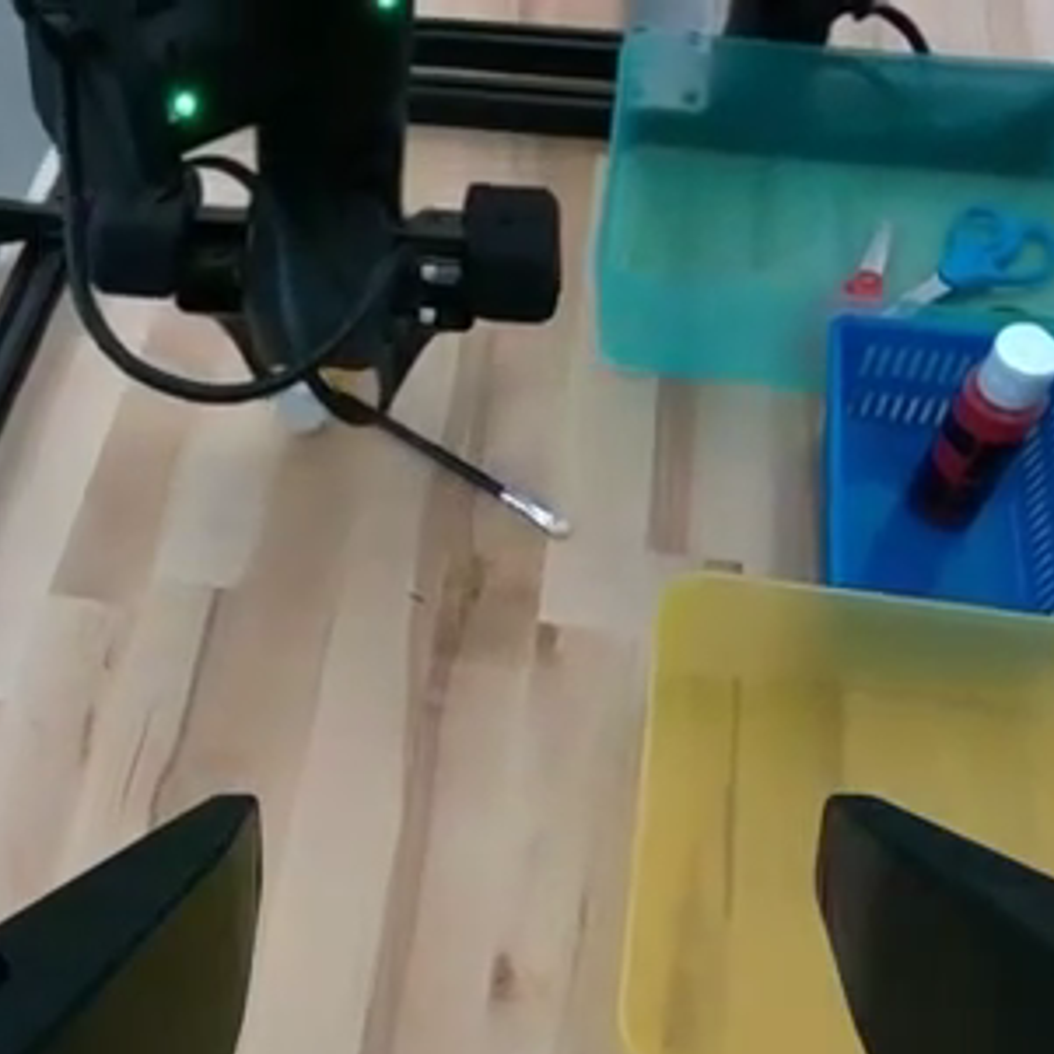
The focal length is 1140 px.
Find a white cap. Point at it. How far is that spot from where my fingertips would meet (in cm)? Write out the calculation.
Where the fingertips would meet: at (549, 840), depth ≈ 11.0 cm
White cap: at (1020, 369), depth ≈ 43.6 cm
Ahead = object depth − fingertip depth = 43.6 − 11.0 = 32.6 cm
Right of the fingertips ≈ 21.3 cm
Down from the fingertips ≈ -12.4 cm
Straight-line distance = √(ahead² + right² + down²) = √(32.6² + 21.3² + (-12.4)²) = 40.9 cm
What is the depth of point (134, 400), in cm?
56.5
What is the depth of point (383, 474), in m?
0.539
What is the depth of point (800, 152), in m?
0.635
